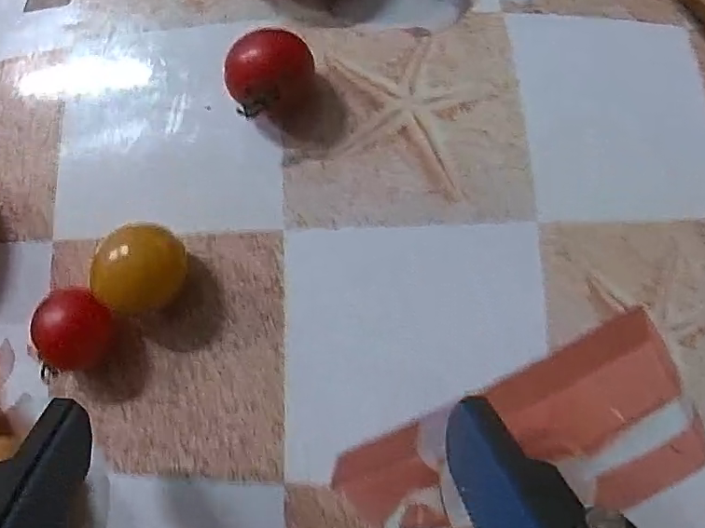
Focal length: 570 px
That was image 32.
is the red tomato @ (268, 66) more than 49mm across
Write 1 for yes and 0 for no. 0
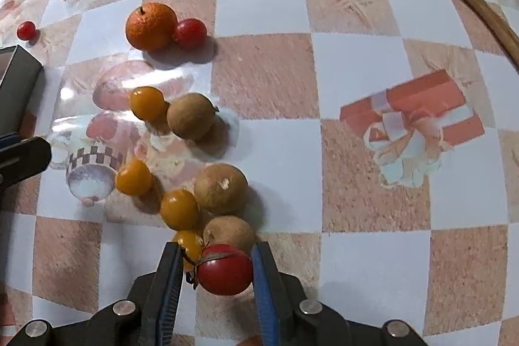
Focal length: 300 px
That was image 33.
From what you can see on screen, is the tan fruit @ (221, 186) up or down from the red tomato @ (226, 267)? up
